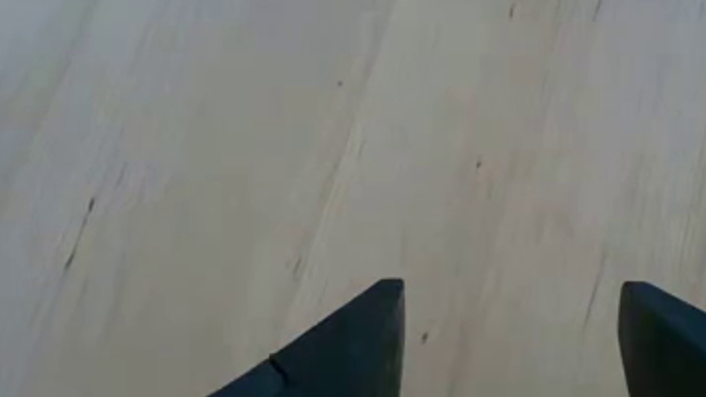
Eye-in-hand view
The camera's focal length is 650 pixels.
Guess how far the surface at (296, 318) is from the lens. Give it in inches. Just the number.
6.7
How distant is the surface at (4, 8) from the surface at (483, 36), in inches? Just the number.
6.1
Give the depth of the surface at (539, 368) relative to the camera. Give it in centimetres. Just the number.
15.2
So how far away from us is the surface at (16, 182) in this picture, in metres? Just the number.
0.204
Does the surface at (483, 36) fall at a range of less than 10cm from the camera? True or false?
False.
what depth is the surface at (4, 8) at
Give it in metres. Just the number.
0.225
